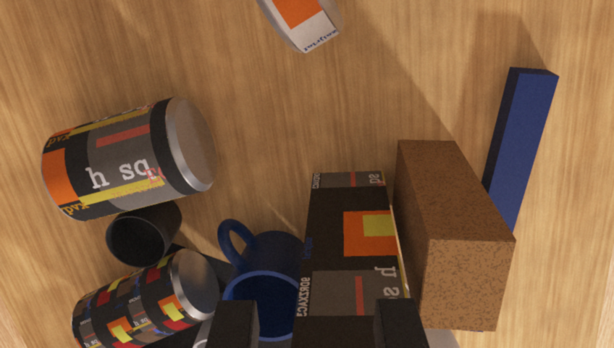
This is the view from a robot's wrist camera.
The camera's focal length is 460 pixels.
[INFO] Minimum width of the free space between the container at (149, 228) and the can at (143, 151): 0.4 cm
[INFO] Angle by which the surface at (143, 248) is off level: 89 deg
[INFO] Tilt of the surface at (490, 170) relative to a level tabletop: 89 deg
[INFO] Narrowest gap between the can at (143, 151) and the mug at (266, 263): 3.4 cm
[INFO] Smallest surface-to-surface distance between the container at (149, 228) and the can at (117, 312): 0.5 cm
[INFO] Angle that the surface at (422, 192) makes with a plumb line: 0 deg
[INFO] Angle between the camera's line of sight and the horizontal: 64 deg
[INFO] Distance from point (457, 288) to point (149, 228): 28.2 cm
